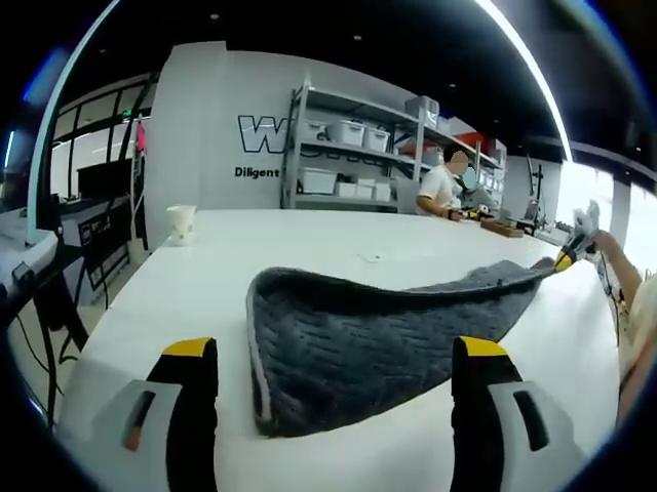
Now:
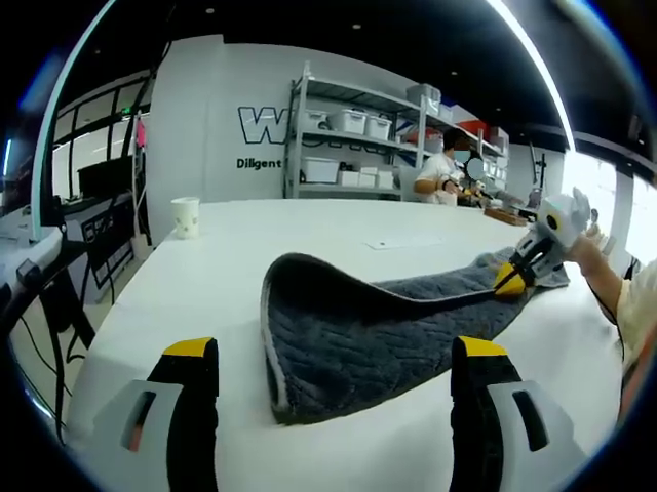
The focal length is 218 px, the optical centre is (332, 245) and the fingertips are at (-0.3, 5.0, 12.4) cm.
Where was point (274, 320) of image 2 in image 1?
[260, 333]
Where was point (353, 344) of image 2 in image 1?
[339, 360]
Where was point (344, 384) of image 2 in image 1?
[328, 399]
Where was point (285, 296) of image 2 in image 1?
[271, 310]
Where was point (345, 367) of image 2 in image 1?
[329, 382]
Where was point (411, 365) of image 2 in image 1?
[396, 382]
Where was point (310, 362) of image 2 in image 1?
[295, 376]
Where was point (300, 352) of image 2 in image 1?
[285, 366]
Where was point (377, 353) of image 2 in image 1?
[363, 369]
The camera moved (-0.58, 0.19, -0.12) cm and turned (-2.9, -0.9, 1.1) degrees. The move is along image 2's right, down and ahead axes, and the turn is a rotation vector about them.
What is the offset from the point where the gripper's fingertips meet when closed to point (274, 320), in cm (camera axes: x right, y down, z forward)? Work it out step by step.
Same point in image 1: (260, 333)
Lens distortion: small
Without the rotation = (260, 333) rotated by (2.9, 0.9, -1.1) degrees = (267, 321)
Disparity in x = 267 - 274 = -7 px, too small to triangulate
Depth ≈ 18.3 cm
Right of the camera ≈ -5.2 cm
Down from the camera ≈ 6.7 cm
From the fingertips = (right, down, depth) - fingertips = (-5.2, 6.7, 18.3) - (-0.3, 5.0, 12.4) = (-4.9, 1.7, 5.9) cm
Between the fingers? no
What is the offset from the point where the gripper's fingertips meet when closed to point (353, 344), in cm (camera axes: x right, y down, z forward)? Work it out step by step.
Same point in image 1: (339, 360)
Lens distortion: small
Without the rotation = (339, 360) rotated by (2.9, 0.9, -1.1) degrees = (344, 346)
Disparity in x = 344 - 353 = -9 px, too small to triangulate
Depth ≈ 17.2 cm
Right of the camera ≈ 1.8 cm
Down from the camera ≈ 8.5 cm
From the fingertips = (right, down, depth) - fingertips = (1.8, 8.5, 17.2) - (-0.3, 5.0, 12.4) = (2.1, 3.5, 4.8) cm
Between the fingers? no
